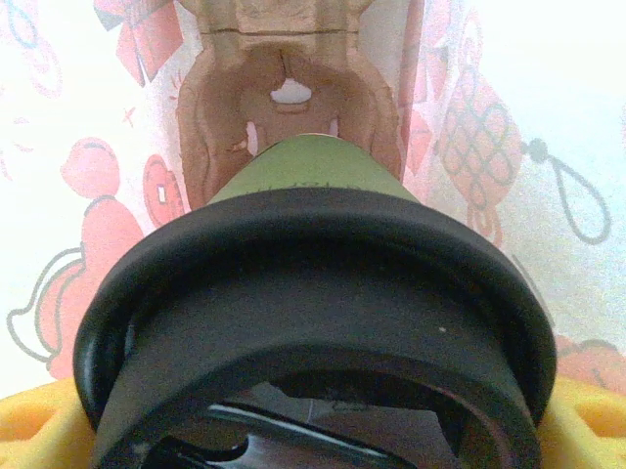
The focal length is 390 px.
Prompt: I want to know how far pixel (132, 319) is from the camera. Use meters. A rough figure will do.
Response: 0.07

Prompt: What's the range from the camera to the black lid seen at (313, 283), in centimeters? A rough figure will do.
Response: 6

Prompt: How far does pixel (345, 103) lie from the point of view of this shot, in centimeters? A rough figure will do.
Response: 19

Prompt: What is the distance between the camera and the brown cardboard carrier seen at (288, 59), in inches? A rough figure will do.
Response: 7

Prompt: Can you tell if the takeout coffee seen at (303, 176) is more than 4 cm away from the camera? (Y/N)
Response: Y

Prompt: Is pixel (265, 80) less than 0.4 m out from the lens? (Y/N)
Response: Y

